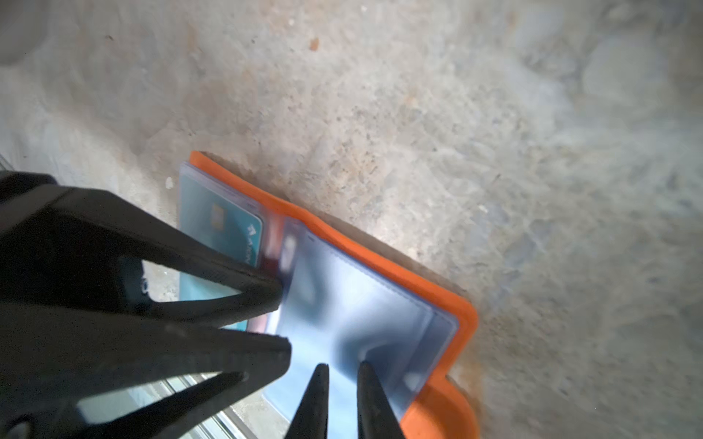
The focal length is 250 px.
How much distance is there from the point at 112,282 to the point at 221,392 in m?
0.056

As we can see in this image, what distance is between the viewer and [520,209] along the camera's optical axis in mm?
67

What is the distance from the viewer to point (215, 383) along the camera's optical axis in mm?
82

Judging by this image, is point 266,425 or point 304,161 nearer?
point 304,161

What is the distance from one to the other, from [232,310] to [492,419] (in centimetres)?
10.6

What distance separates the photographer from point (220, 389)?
8.0 cm

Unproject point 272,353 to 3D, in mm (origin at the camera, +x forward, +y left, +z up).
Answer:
(80, 22, -35)

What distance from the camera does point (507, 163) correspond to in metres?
0.066

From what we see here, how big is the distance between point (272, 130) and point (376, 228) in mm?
58

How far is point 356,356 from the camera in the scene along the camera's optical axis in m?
0.099

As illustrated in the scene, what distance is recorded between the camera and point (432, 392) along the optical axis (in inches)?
3.50

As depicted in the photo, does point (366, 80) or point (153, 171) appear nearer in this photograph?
point (366, 80)

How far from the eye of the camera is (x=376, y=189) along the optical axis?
8.6cm

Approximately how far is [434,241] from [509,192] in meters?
0.024

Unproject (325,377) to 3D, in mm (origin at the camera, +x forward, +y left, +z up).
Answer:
(81, 5, -43)

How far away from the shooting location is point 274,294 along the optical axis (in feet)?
0.359

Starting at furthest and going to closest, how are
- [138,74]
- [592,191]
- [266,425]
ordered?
[266,425]
[138,74]
[592,191]
